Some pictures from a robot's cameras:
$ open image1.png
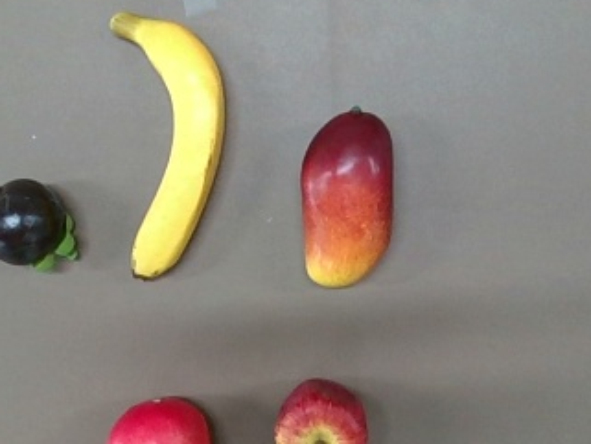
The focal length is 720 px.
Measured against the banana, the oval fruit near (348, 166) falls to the right in the image.
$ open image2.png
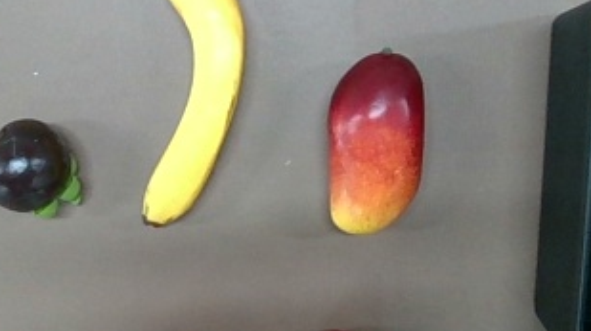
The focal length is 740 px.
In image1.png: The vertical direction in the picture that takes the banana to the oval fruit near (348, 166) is down.
